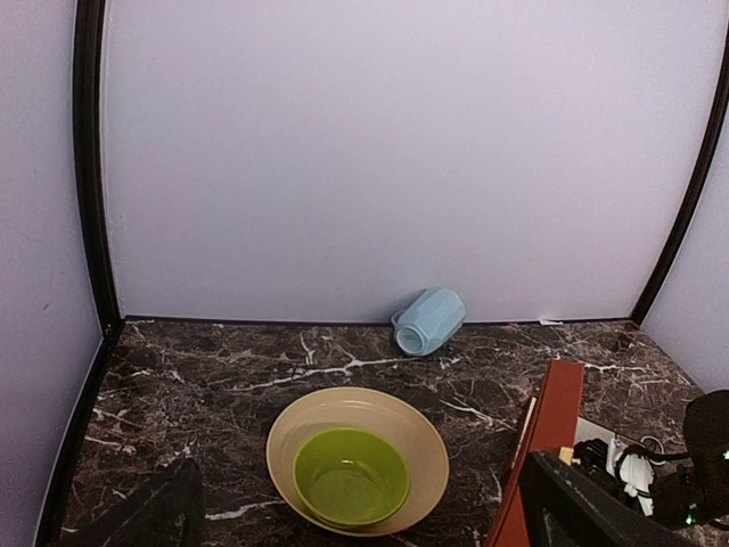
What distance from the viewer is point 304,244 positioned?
0.575 meters

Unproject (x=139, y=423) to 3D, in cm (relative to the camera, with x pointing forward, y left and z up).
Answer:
(38.8, 25.2, -17.3)

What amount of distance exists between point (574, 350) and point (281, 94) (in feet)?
2.222

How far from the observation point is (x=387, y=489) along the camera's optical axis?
1.155 ft

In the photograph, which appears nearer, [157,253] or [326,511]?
[326,511]

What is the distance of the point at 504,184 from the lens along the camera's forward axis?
1.943ft

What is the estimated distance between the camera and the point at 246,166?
50.1cm

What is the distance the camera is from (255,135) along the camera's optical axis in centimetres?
48.3

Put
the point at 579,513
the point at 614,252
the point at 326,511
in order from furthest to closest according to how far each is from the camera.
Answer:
1. the point at 614,252
2. the point at 326,511
3. the point at 579,513

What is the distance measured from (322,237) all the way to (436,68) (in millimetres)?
296

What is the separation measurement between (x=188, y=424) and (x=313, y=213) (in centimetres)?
33.0

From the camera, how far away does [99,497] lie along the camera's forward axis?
293 millimetres

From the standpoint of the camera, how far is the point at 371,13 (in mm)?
429

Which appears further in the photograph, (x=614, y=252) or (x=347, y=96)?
(x=614, y=252)

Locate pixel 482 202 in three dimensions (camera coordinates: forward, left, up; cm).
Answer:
(60.1, -20.6, 11.7)

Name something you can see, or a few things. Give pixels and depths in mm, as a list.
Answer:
- tan bowl [285,439]: 401 mm
- lime-green bowl [342,455]: 380 mm

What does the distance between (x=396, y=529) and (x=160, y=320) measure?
0.451 metres

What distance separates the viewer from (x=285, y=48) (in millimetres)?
434
